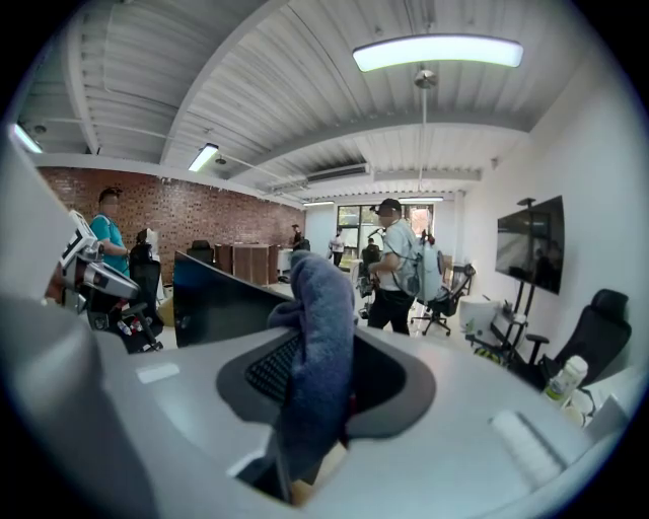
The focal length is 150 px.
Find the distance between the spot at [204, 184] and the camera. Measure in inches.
around 110.3 in
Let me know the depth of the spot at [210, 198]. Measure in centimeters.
around 298.4 cm
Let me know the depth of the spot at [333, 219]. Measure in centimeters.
around 536.0 cm
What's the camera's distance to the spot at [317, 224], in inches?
around 223.1 in
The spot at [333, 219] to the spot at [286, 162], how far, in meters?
around 2.750 m
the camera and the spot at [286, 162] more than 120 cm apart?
yes
